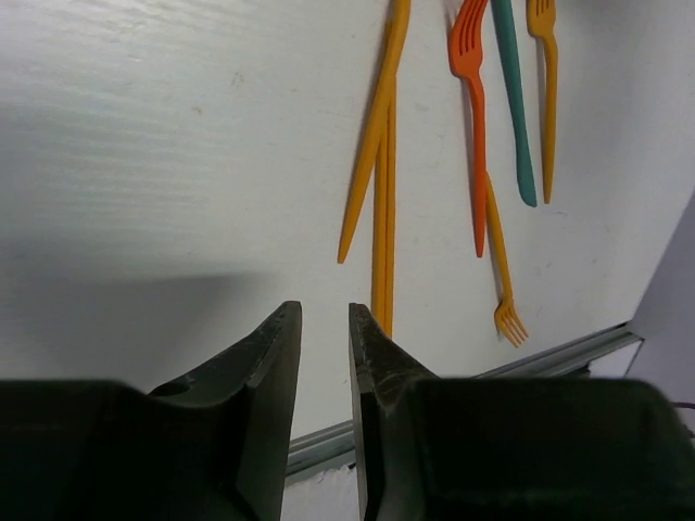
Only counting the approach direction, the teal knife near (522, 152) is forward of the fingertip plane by 161 millimetres.
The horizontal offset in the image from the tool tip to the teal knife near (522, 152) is 129 millimetres right.
